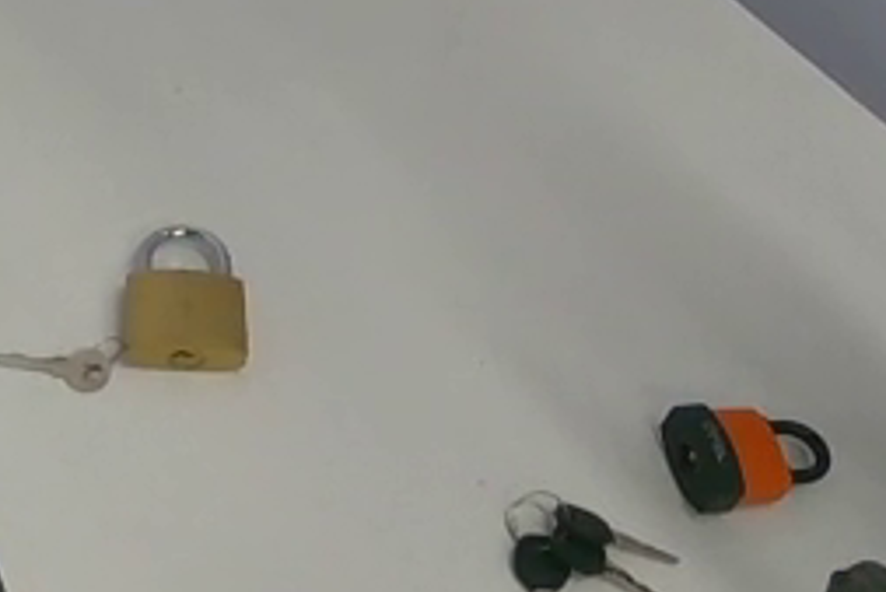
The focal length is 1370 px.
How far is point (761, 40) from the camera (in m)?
0.779
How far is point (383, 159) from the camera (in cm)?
64.5
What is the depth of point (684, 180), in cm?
68.7
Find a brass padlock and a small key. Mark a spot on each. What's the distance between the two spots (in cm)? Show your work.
Brass padlock: pixel (176, 313), depth ≈ 54.2 cm
Small key: pixel (537, 565), depth ≈ 52.3 cm
Difference in the image plane ≈ 17.2 cm
Depth difference = 54.2 − 52.3 = 1.9 cm
Distance = √(difference in the image plane² + depth difference²) = √(17.2² + 1.9²) = 17.3 cm
